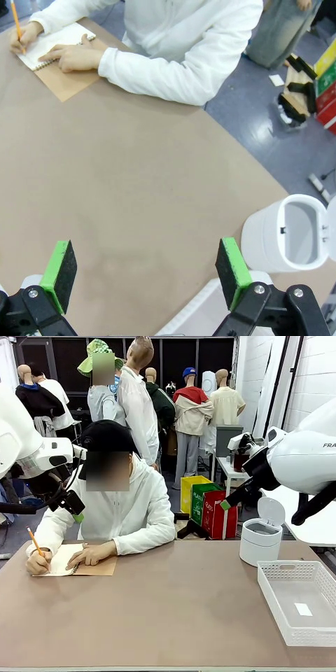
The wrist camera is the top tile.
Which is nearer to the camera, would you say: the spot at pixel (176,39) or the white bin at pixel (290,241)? Going with the white bin at pixel (290,241).
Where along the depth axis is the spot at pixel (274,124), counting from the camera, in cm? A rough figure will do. Roughly 184 centimetres.
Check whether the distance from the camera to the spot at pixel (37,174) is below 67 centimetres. yes
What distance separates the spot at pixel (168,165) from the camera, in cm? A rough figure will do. About 54 centimetres from the camera.
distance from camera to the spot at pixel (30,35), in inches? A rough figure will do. 22 inches from the camera.
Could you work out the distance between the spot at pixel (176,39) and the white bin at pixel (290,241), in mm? About 571 millimetres, straight-line.
